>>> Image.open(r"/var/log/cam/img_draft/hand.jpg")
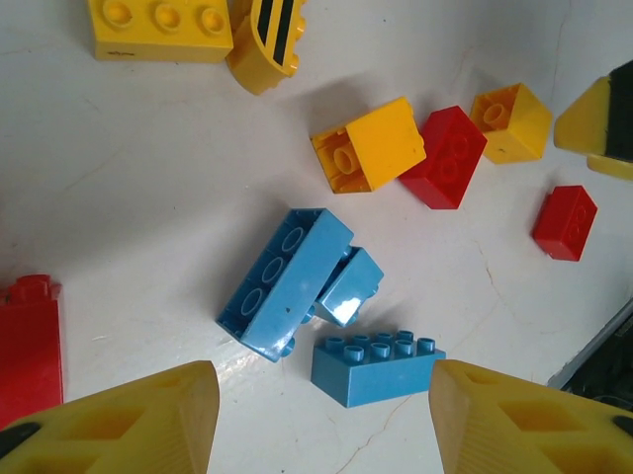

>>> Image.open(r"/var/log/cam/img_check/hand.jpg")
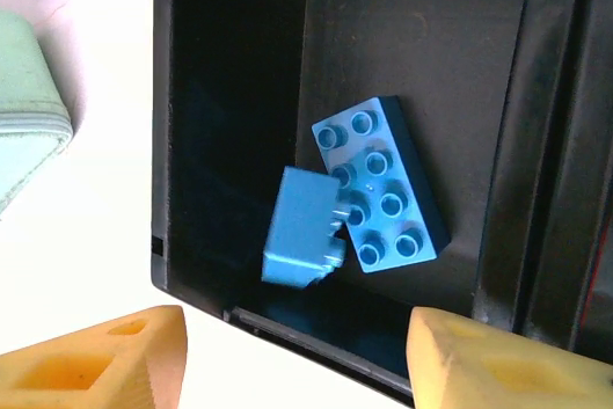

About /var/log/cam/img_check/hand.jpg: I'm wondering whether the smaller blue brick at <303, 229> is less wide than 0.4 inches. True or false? false
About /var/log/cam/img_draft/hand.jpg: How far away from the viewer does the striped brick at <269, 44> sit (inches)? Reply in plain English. It's roughly 6 inches from the lens.
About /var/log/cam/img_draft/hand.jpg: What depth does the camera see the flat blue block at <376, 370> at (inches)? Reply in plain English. I'd say 7 inches.
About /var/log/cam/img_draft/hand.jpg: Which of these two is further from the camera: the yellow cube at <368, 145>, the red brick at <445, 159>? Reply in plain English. That's the red brick.
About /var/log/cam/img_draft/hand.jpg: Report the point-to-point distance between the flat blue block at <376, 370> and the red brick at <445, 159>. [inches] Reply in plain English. Around 5 inches.
